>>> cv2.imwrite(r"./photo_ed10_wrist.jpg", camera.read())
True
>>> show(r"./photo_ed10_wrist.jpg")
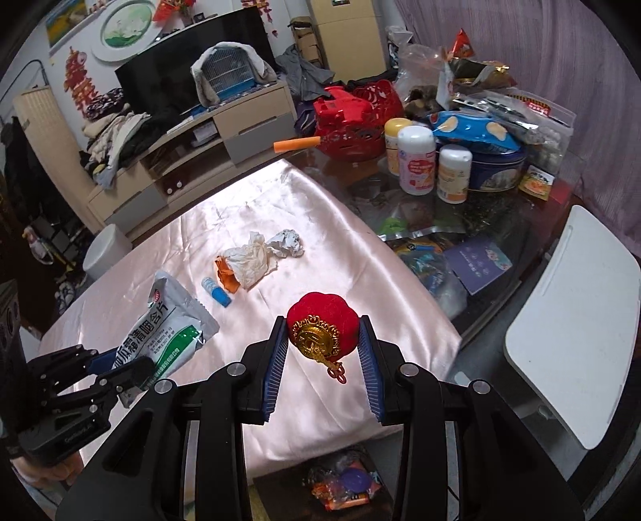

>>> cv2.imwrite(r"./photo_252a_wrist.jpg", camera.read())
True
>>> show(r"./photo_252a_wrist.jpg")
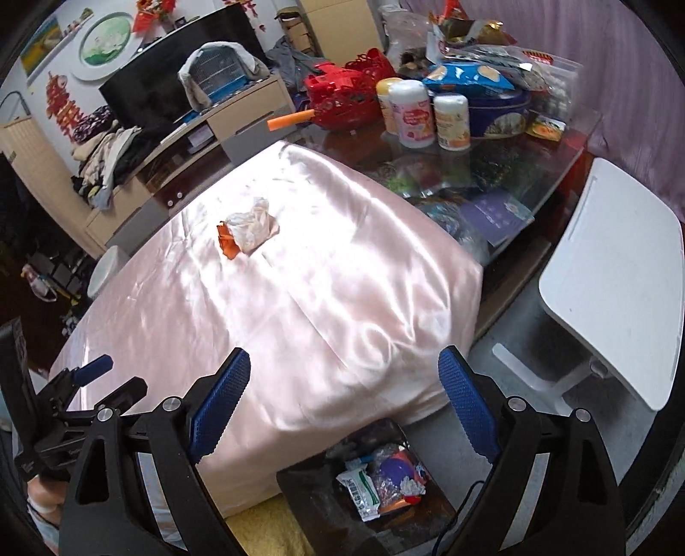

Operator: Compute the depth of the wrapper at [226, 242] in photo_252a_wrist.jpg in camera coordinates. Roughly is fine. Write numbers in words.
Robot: three hundred twenty-one millimetres
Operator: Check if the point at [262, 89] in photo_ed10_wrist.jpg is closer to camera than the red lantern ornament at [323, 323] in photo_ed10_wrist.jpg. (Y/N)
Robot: N
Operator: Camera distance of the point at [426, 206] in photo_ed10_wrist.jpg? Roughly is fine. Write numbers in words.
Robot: three hundred eighty-one millimetres
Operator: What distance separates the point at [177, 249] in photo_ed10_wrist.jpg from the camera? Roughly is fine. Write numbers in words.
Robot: four hundred twenty-eight millimetres
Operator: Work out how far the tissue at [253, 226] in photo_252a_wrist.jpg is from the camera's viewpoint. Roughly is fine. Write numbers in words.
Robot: three hundred thirteen millimetres
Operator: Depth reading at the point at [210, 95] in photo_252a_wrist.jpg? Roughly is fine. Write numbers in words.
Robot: one thousand ninety-nine millimetres
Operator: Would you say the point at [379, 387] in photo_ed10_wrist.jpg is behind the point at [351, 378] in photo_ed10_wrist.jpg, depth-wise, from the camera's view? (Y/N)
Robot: N
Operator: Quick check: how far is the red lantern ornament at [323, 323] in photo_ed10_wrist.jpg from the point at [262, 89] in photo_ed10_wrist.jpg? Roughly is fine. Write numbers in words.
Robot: one thousand five hundred twenty-six millimetres
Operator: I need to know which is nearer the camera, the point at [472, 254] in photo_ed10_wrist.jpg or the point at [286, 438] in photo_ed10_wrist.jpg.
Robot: the point at [286, 438] in photo_ed10_wrist.jpg
